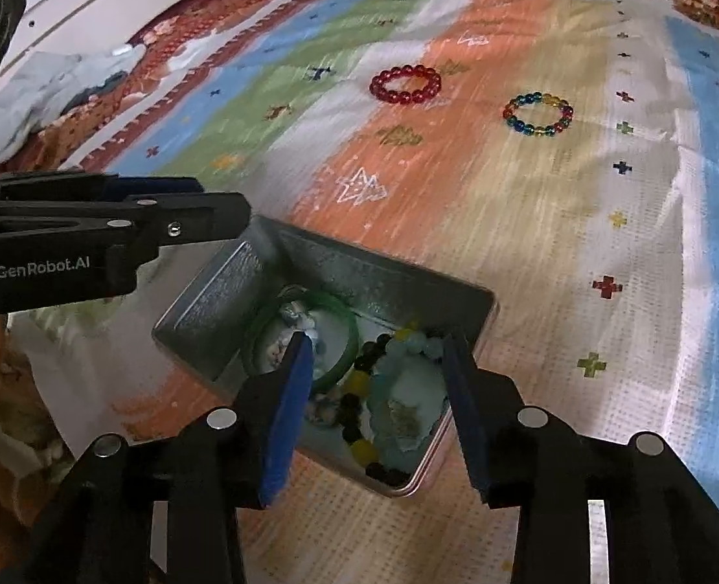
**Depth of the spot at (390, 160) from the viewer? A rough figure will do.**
I'd estimate 31 centimeters.

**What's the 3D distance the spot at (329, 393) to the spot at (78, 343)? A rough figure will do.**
The distance is about 20 centimeters.

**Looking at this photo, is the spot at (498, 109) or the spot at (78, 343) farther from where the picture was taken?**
The spot at (498, 109), I'd say.

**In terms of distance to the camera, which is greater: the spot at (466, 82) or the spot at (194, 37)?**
The spot at (194, 37), by depth.

